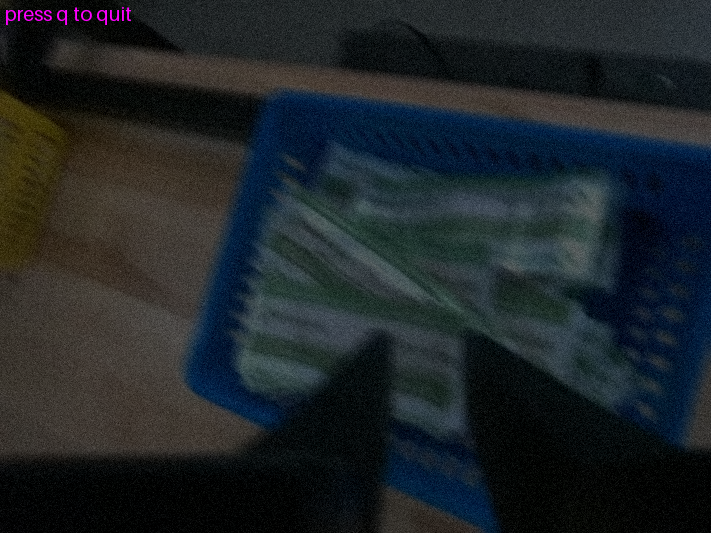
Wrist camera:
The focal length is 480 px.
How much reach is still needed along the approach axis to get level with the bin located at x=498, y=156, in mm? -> 63 mm
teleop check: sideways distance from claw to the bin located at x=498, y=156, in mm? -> 26 mm right
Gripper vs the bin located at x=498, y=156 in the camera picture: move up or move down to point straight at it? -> Up
